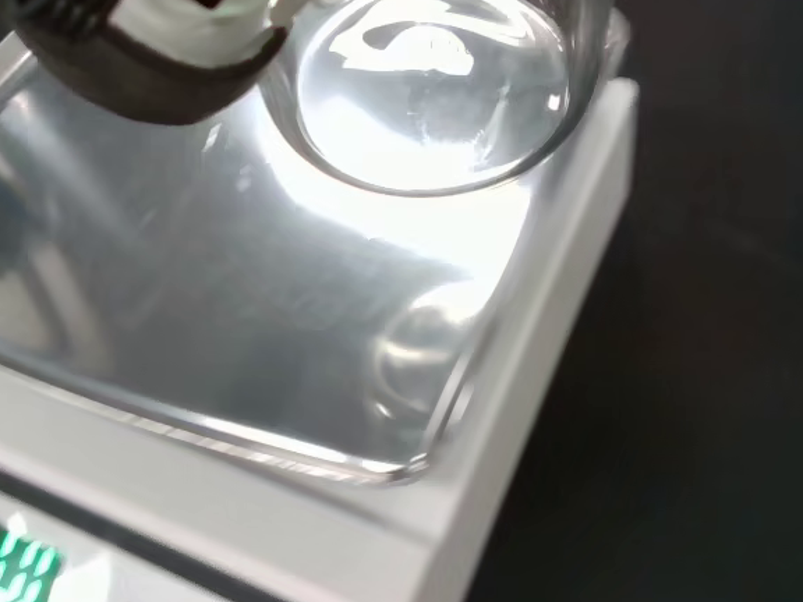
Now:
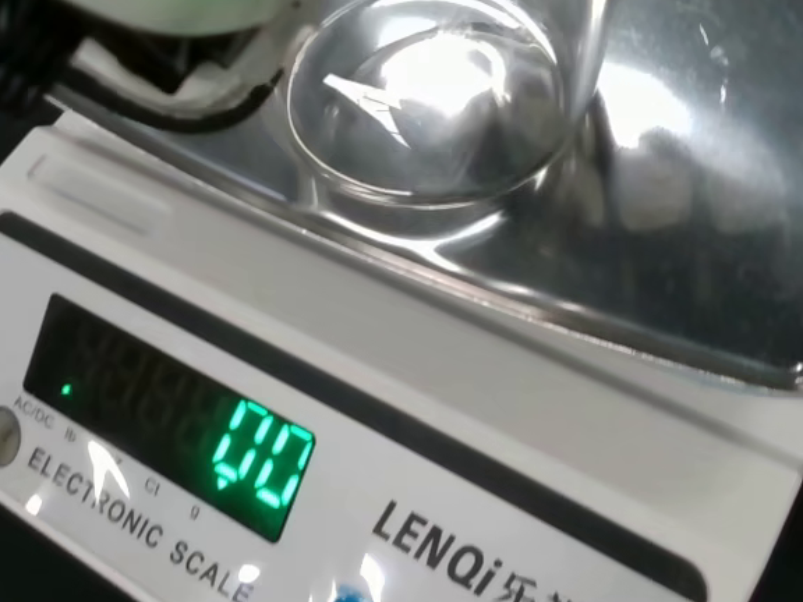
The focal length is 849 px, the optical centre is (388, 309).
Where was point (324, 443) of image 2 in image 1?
[74, 560]
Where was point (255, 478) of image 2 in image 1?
[22, 598]
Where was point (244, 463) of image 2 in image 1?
[13, 586]
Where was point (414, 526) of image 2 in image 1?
out of view
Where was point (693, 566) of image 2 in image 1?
out of view
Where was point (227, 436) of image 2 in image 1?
out of view
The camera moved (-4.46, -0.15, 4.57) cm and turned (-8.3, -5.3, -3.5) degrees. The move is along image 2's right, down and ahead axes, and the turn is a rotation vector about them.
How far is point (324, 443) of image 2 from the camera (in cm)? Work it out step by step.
In image 1: (74, 560)
Lens distortion: small
Without the rotation = (74, 560) rotated by (8.3, 5.3, 3.5) degrees = (158, 410)
Parallax in x = 158 - 324 = -166 px
Pixels from centre = 158 - 388 = -230 px
Depth = (focal length × move right - pixels from centre × move ahead) / parallax = (849 × (-4.46) - (-230) × 4.57) / (-166) = (-3786.54 - (-1051.1)) / (-166) = -2735.44 / (-166) = 16.5 cm
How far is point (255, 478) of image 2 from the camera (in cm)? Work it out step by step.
In image 1: (22, 598)
Lens distortion: small
Without the rotation = (22, 598) rotated by (8.3, 5.3, 3.5) degrees = (111, 440)
Parallax in x = 111 - 255 = -144 px
Pixels from centre = 111 - 388 = -277 px
Depth = (focal length × move right - pixels from centre × move ahead) / parallax = (849 × (-4.46) - (-277) × 4.57) / (-144) = (-3786.54 - (-1265.89)) / (-144) = -2520.65 / (-144) = 17.5 cm
